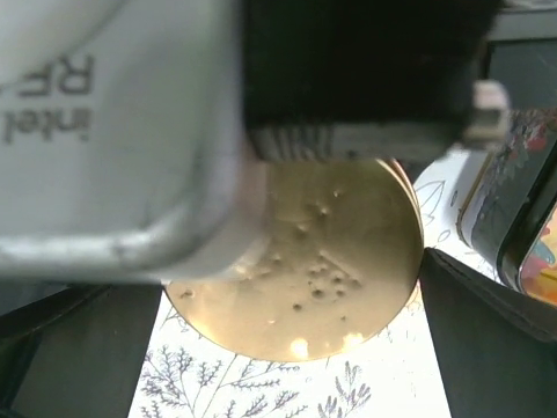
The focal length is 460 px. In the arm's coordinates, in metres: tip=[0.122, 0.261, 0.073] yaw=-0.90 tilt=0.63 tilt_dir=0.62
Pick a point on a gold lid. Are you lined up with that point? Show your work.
Gold lid: at (335, 276)
Where the gripper would land if lowered straight down: (287, 209)
Error right in the image ~ 0.013 m
Error up in the image ~ -0.001 m
Image right, in the arm's axes = (cos(yaw), sin(yaw)) = (cos(-0.90), sin(-0.90)) = (0.622, -0.783)
Image up, in the arm's axes = (-sin(yaw), cos(yaw)) = (0.783, 0.622)
Move = error right * image right + error up * image up = 0.013 * (0.622, -0.783) + (-0.001) * (0.783, 0.622) = (0.007, -0.011) m
Target = tip + move = (0.122, 0.261) + (0.007, -0.011) = (0.129, 0.250) m
Length of the move = sqrt(0.007**2 + (-0.011)**2) = 0.013 m
Lined up (within 0.02 m)? 0.013 < 0.02, so yes
